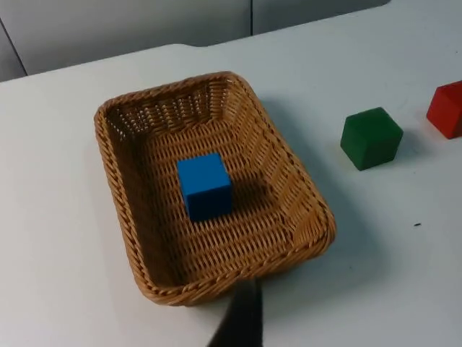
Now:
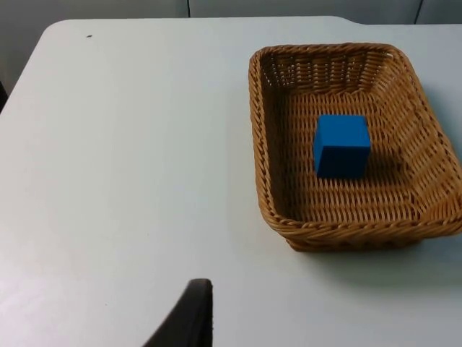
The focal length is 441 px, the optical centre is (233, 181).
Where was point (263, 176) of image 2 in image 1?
[133, 246]
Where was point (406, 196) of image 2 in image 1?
[277, 218]
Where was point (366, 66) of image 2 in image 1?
[211, 95]
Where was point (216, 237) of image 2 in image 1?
[104, 318]
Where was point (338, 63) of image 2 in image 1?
[184, 99]
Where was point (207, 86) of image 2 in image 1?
[59, 150]
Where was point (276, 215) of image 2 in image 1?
[154, 288]
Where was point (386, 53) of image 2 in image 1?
[226, 79]
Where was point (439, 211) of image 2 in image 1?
[306, 230]
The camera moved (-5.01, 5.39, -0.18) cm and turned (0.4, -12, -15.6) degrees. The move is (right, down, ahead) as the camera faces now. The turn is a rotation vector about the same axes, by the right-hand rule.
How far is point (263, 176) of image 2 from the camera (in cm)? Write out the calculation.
In image 1: (133, 246)
Lens distortion: small
Without the rotation = (133, 246) rotated by (-0.4, 12, 15.6) degrees = (212, 231)
Parallax in y = 231 − 176 = 55 px
Pixels from centre = 231 − 181 = 50 px
Depth = (focal length × move down − pixels from centre × move ahead) ÷ parallax = (441 × 5.39 − 50 × (-0.18)) ÷ 55 = (2376.99 − (-9)) ÷ 55 = 2385.99 ÷ 55 = 43.4 cm
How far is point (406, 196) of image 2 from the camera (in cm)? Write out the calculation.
In image 1: (277, 218)
Lens distortion: small
Without the rotation = (277, 218) rotated by (-0.4, 12, 15.6) degrees = (360, 246)
Parallax in y = 246 − 196 = 50 px
Pixels from centre = 246 − 181 = 65 px
Depth = (focal length × move down − pixels from centre × move ahead) ÷ parallax = (441 × 5.39 − 65 × (-0.18)) ÷ 50 = (2376.99 − (-11.7)) ÷ 50 = 2388.69 ÷ 50 = 47.8 cm
